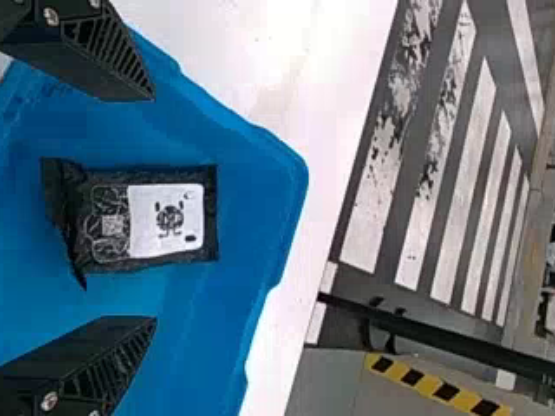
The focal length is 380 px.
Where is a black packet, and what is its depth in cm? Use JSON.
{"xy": [132, 217], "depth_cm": 27.7}
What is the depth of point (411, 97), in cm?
238.6
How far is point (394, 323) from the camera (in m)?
1.491
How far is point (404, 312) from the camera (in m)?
2.693
